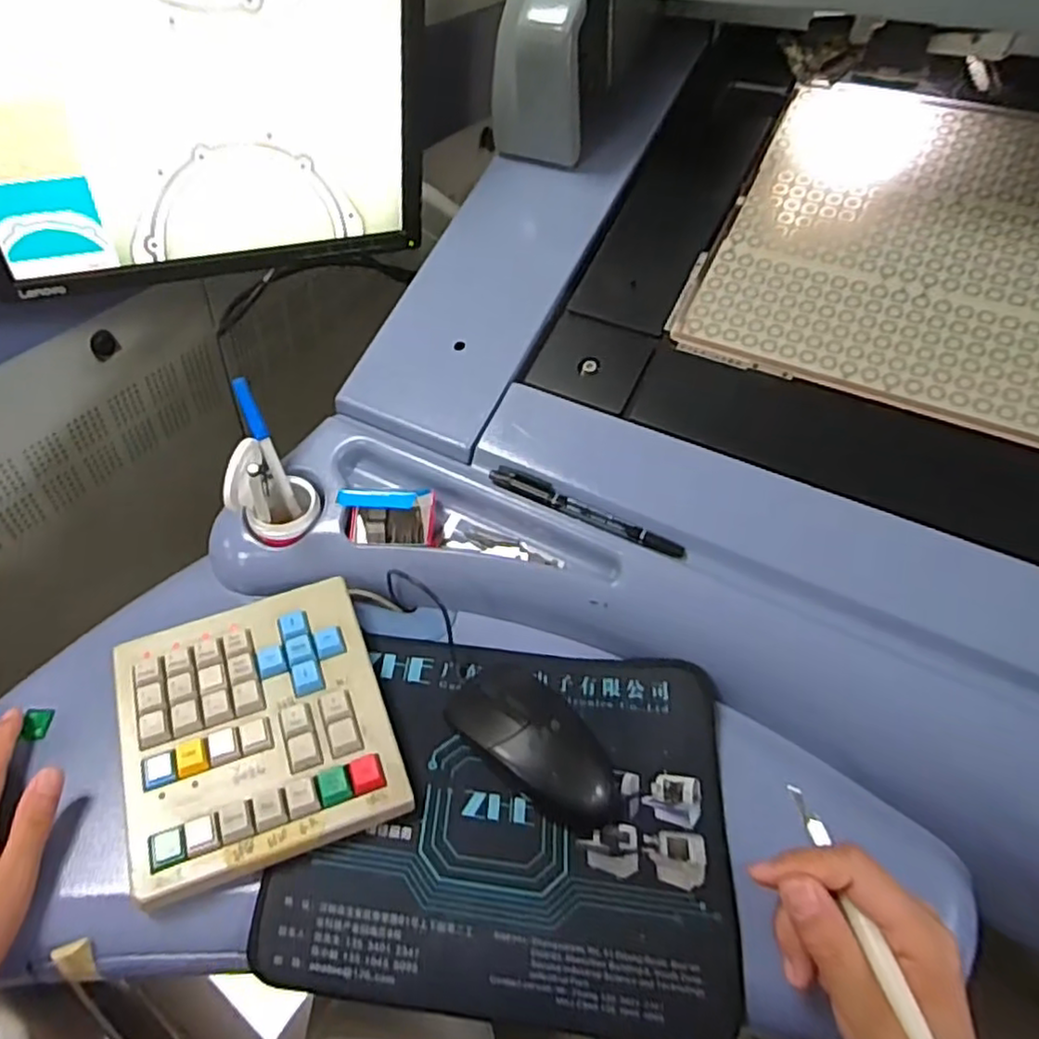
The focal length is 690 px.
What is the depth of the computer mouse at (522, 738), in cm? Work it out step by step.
Edges: (469, 679), (619, 815)
Real span across the line of sight ≈ 12.2 cm
Span in pixels = √((619 − 469)² + (815 − 679)²) = 202 px
Distance from the camera = focal length × real span / span in pixels = 690 × 12.2 / 202 = 41.7 cm
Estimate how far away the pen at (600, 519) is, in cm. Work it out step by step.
Edges: (491, 471), (686, 554)
Real span across the line of sight ≈ 14.5 cm
Span in pixels = √((686 − 491)² + (554 − 471)²) = 212 px
Distance from the camera = focal length × real span / span in pixels = 690 × 14.5 / 212 = 47.2 cm
